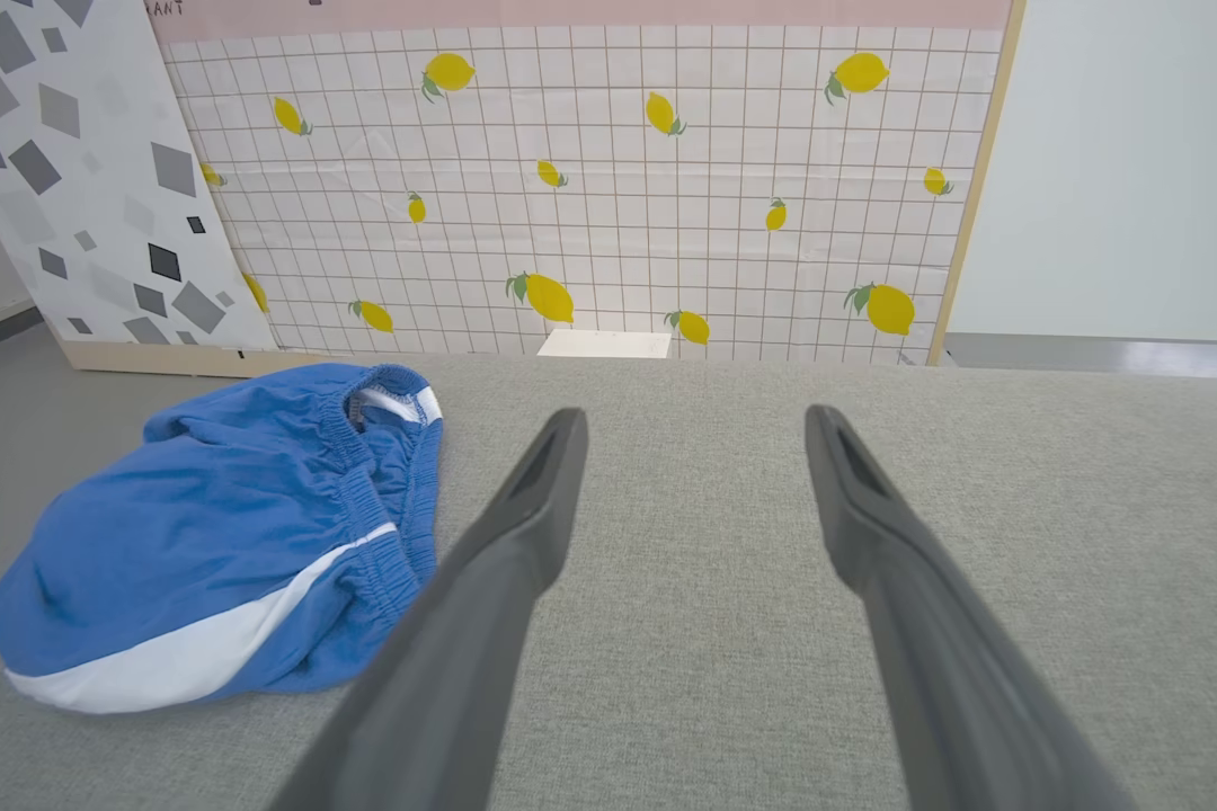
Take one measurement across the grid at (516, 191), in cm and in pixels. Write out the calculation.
Physical span ≈ 123.8 cm
Edge pixels: (219, 188), (965, 196)
Span in pixels = √((965 - 219)² + (196 - 188)²) = 746 px
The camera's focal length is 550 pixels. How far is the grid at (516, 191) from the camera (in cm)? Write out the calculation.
Distance = focal length × physical span / span in pixels = 550 × 123.8 / 746 = 91.3 cm
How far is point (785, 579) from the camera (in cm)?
25.9
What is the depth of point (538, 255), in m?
0.943
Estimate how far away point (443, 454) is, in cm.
34.7
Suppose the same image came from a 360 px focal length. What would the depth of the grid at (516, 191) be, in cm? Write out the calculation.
Distance = focal length × physical span / span in pixels = 360 × 123.8 / 746 = 59.7 cm
